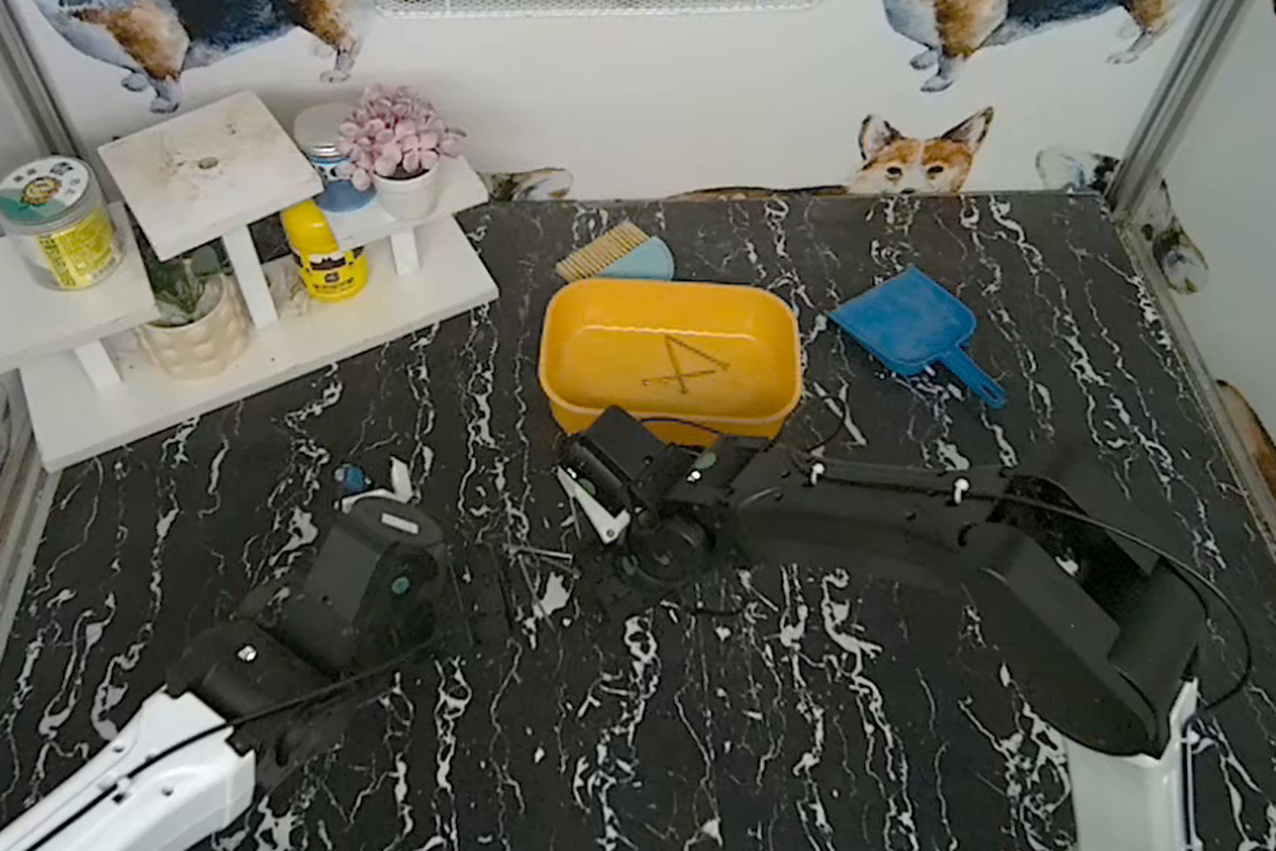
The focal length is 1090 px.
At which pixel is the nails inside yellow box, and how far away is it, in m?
(718, 362), 1.101 m
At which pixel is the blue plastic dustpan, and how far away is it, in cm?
(914, 324), 113.4 cm
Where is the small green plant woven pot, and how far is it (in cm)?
(200, 322), 103.0 cm
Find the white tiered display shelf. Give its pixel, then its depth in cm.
(255, 280), 106.0 cm
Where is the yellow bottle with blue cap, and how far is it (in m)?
(331, 273), 1.095 m
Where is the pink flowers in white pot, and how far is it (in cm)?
(394, 146), 92.9 cm
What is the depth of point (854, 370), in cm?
109.7
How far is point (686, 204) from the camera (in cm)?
125.9
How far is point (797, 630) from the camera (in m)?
0.92
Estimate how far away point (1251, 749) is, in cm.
85.5
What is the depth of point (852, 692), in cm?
88.8
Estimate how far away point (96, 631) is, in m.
0.93
